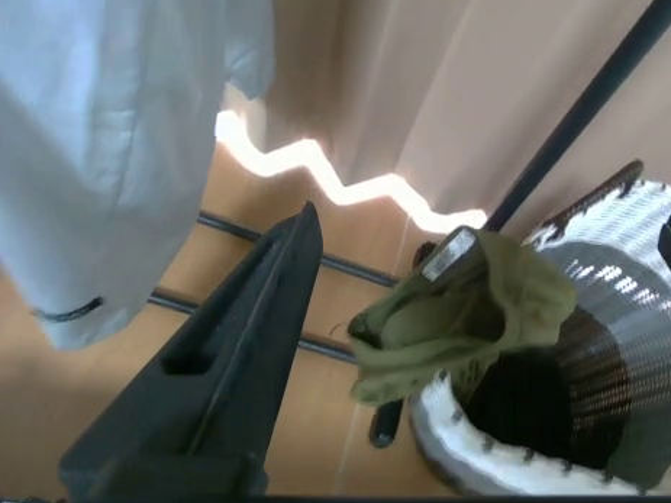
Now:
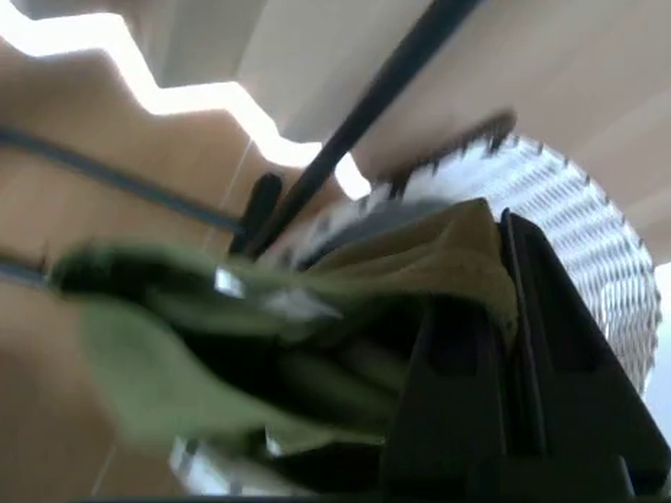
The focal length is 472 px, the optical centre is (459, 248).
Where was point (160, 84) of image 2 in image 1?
[344, 184]
